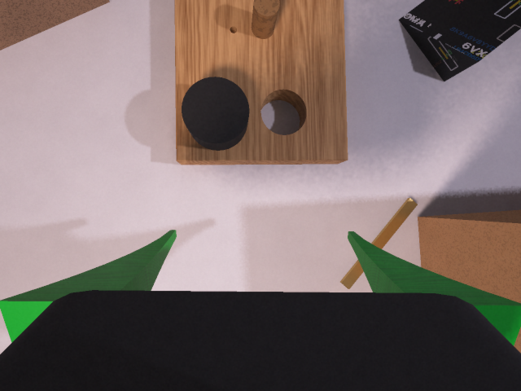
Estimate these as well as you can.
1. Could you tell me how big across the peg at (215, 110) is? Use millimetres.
41
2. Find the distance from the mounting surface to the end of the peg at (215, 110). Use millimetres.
24
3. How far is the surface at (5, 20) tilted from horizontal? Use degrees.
90
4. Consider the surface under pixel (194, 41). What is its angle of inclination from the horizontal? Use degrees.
0
